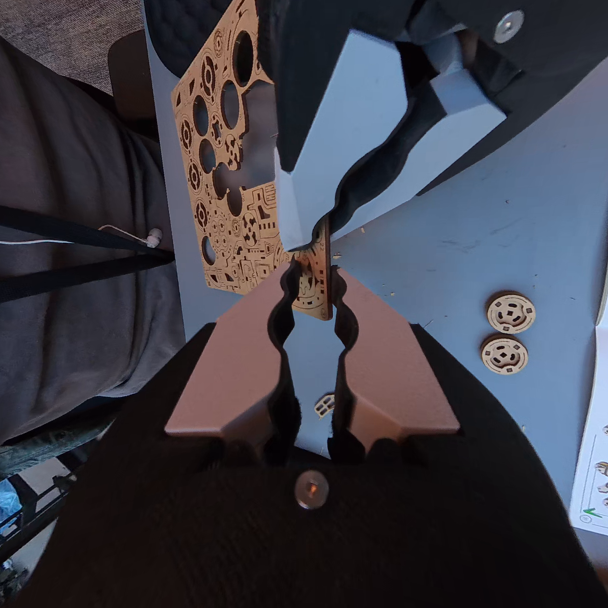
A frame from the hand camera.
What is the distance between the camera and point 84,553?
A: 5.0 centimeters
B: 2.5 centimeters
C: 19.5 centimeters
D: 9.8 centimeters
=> A
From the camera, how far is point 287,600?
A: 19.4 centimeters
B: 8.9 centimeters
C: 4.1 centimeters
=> C
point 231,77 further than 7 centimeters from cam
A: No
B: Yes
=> B
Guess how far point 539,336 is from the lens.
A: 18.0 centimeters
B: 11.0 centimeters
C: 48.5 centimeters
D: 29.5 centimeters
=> A
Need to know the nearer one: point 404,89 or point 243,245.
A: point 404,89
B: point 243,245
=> A
